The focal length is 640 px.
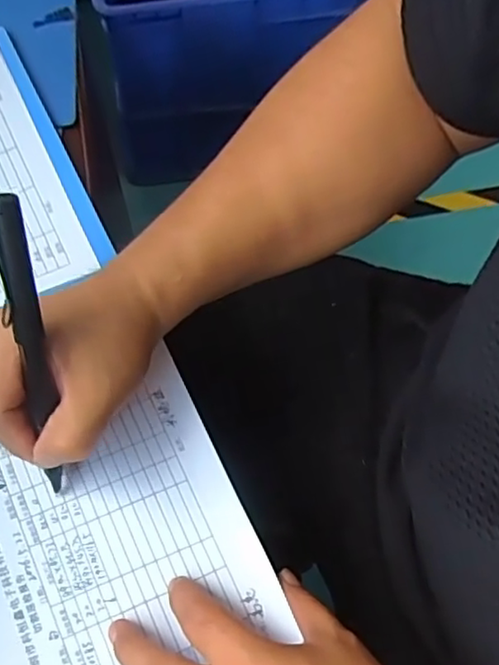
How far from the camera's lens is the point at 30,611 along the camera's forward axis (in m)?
0.313

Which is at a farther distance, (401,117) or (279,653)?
(401,117)

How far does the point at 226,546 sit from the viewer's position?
33.8 cm

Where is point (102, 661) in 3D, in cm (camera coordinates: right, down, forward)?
(-7.6, 17.2, 30.4)

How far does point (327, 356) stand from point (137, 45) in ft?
2.297

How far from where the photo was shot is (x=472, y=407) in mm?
339

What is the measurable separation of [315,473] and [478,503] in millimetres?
154

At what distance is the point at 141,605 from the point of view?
0.320 metres

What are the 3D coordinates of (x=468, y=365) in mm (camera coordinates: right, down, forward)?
(111, 20, 343)

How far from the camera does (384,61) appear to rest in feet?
1.150

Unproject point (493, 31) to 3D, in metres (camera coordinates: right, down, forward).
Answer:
(0.096, -0.116, 0.296)

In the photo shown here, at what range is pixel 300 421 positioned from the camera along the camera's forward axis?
46.6cm

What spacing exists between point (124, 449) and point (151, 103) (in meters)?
0.860

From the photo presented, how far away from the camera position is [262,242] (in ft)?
1.175

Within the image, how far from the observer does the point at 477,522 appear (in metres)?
0.299

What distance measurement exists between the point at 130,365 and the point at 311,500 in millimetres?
180

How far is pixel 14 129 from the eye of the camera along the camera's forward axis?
458 millimetres

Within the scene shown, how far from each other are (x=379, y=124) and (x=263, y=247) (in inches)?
3.16

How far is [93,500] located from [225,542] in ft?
0.257
